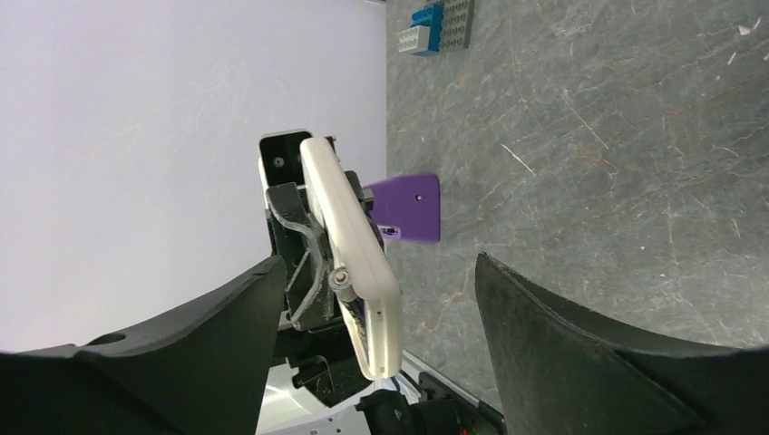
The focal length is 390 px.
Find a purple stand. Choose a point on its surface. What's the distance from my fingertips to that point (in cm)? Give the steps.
Where the fingertips would meet: at (378, 263), depth ~ 14.9 cm
Purple stand: at (407, 195), depth ~ 59.6 cm
Ahead = object depth - fingertip depth = 59.6 - 14.9 = 44.7 cm
Right of the fingertips ~ 3.9 cm
Down from the fingertips ~ -5.2 cm
Straight-line distance = sqrt(ahead**2 + right**2 + down**2) = sqrt(44.7**2 + 3.9**2 + (-5.2)**2) = 45.2 cm
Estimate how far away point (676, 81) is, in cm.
30.0
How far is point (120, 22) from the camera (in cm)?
65.5
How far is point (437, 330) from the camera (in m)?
0.619
